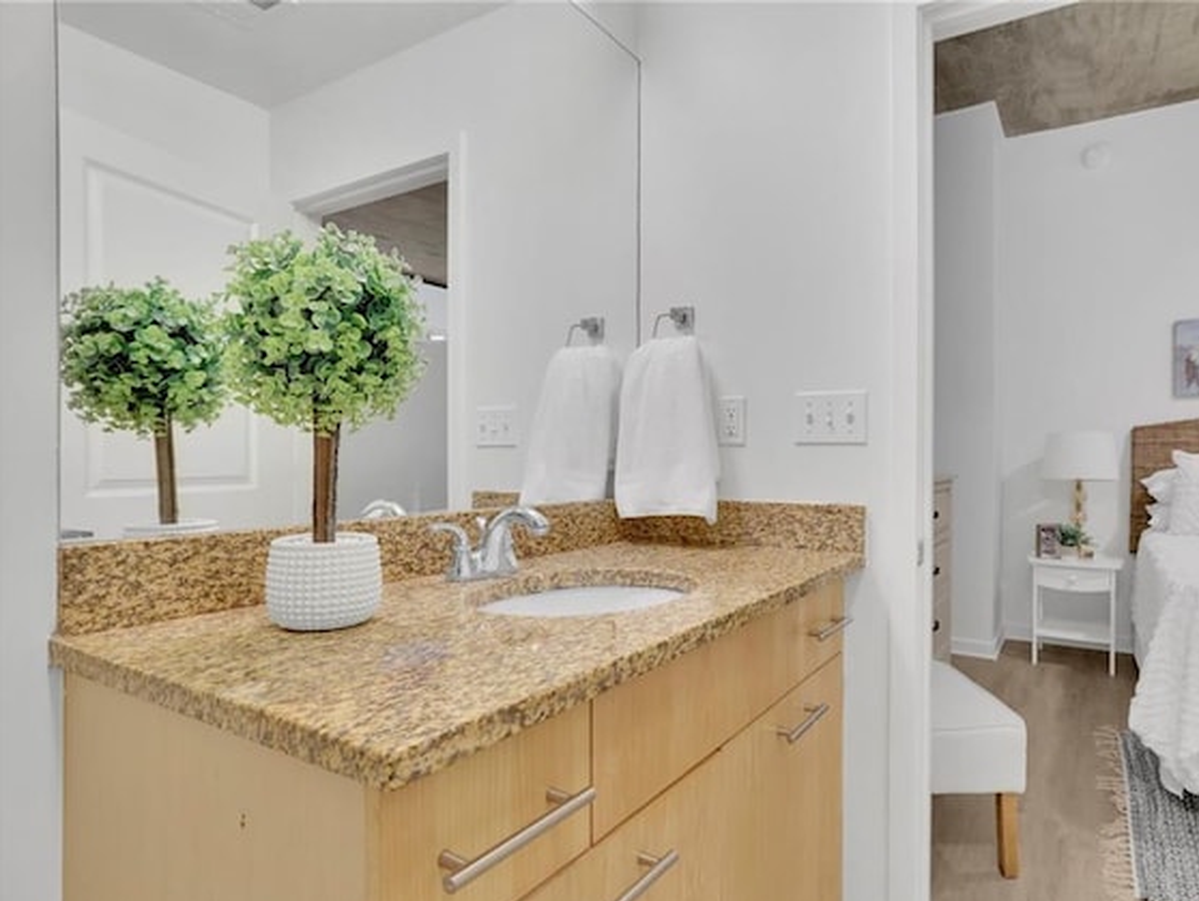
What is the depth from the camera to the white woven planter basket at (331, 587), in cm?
87.8
